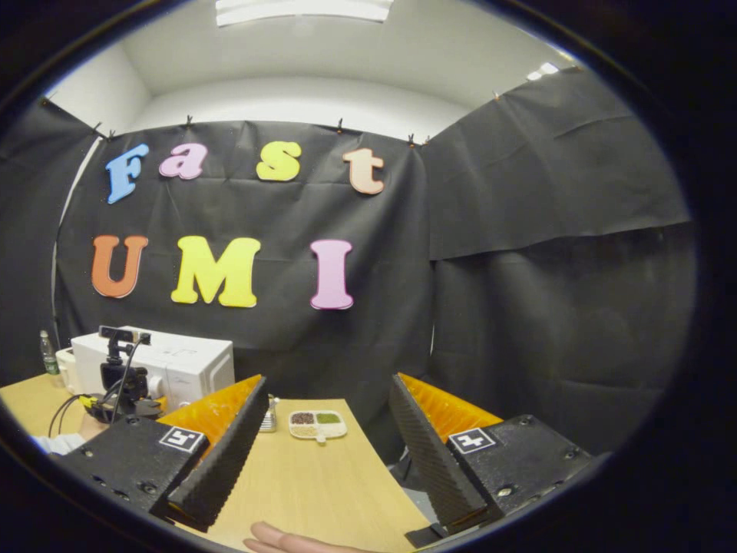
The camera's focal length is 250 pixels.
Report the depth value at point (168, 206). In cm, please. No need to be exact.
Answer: Somewhere near 76cm.
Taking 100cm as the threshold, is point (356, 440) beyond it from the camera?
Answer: no
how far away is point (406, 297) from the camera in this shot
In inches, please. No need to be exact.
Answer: Looks like 42in.
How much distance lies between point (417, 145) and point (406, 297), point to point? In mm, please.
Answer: Around 957mm.
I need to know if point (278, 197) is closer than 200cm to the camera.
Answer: yes
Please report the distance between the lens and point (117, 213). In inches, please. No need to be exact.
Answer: About 25in.
